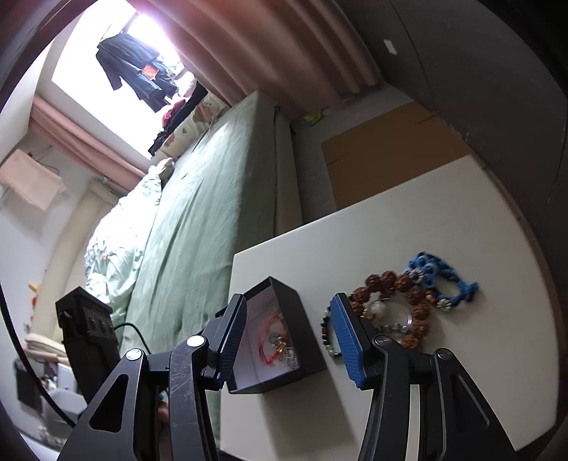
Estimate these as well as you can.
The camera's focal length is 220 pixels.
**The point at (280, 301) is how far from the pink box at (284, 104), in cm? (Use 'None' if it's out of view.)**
None

